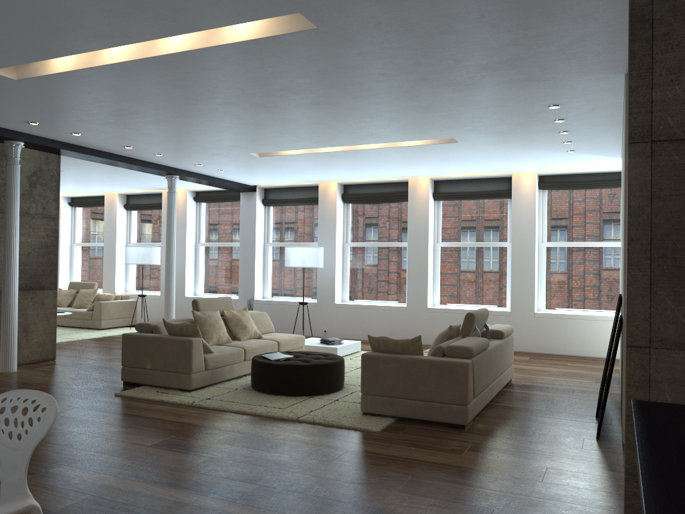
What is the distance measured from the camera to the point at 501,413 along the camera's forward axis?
573 cm

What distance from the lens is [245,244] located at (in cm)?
1230

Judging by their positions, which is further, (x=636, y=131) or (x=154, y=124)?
(x=154, y=124)

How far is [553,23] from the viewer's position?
3.85 m

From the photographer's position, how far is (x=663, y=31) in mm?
2897

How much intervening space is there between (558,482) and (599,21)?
300 centimetres

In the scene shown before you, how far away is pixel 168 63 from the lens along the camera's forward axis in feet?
15.6

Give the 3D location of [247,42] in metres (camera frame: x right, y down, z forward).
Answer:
(-0.69, -1.55, 4.28)

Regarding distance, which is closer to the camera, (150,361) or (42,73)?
(42,73)

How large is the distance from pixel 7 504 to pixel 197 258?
11081 mm

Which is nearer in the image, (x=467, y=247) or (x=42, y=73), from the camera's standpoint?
(x=42, y=73)

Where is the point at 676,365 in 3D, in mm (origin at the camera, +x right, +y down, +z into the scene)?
(1603, 521, 2845)

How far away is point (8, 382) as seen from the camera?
6.80 meters

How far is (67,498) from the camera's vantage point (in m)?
3.49

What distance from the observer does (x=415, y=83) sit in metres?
5.16

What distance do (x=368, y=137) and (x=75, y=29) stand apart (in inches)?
155

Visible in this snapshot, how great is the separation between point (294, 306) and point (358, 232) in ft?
6.39

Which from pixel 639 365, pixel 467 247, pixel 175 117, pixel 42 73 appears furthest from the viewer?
pixel 467 247

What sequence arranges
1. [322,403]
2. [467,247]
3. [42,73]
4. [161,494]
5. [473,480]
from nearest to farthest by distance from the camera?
[161,494] → [473,480] → [42,73] → [322,403] → [467,247]

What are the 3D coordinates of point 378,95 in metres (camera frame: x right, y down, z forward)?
(0.34, -1.51, 5.55)

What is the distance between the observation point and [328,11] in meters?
3.73

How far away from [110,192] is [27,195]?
19.1ft

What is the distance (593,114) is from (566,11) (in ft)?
8.83
